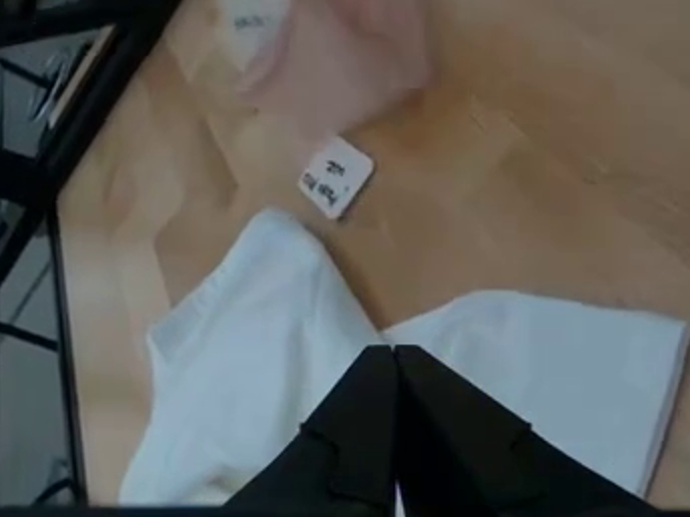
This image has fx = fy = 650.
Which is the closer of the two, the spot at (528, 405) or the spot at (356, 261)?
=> The spot at (528, 405)
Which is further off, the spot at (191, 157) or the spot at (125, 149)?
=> The spot at (125, 149)
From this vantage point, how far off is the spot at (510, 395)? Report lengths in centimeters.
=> 22.1 cm
